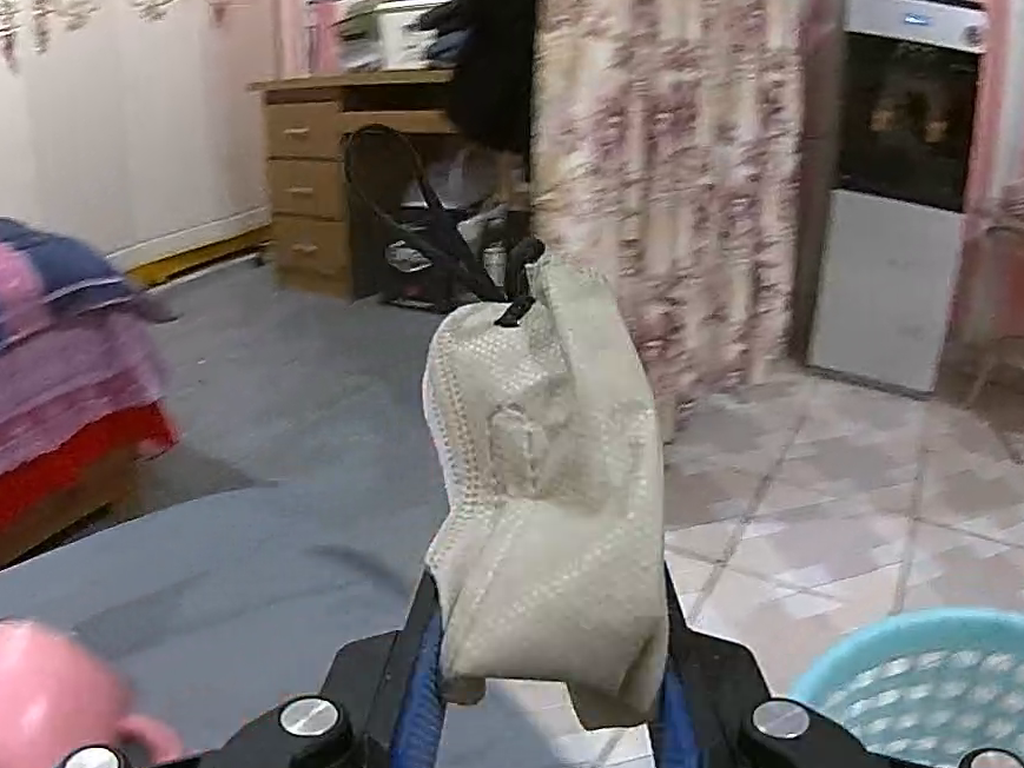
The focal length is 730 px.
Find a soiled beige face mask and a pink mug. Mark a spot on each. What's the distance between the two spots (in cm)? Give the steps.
Soiled beige face mask: pixel (544, 561), depth: about 9.5 cm
Pink mug: pixel (41, 699), depth: about 22.9 cm
Gap across the image: about 22.8 cm
Depth gap = 22.9 - 9.5 = 13.4 cm
Straight-line distance = sqrt(gap across the image^2 + depth gap^2) = sqrt(22.8^2 + 13.4^2) = 26.4 cm
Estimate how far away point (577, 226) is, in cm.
104.9
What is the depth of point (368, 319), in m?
2.168
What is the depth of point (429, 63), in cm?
180.4
